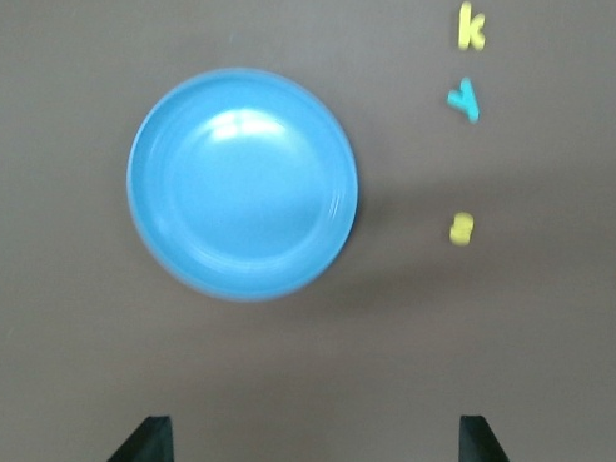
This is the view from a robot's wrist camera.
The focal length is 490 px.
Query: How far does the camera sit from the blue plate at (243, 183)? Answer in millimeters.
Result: around 443 millimeters
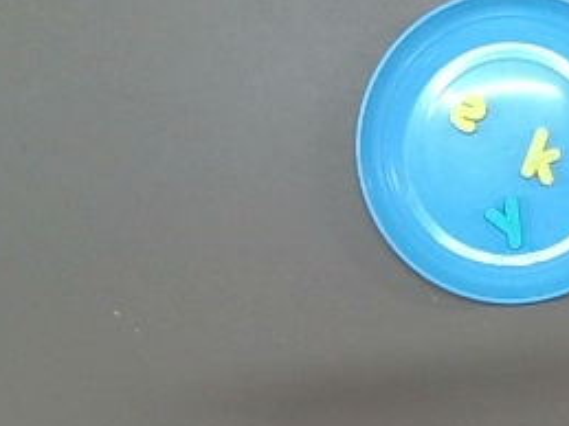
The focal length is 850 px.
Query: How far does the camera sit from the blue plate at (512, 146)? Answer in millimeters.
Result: around 546 millimeters
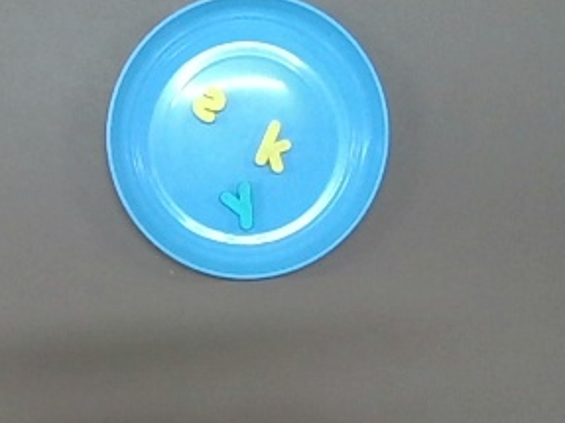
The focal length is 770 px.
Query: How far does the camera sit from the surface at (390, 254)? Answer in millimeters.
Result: around 592 millimeters
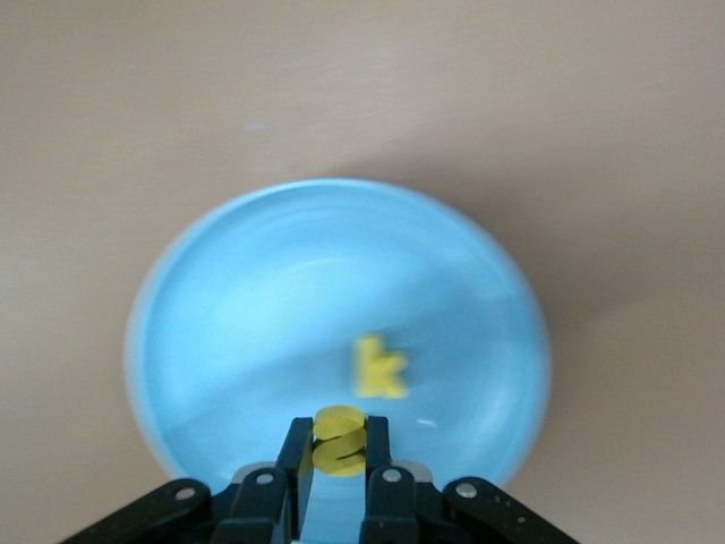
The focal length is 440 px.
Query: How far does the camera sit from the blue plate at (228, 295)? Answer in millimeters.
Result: around 221 millimeters
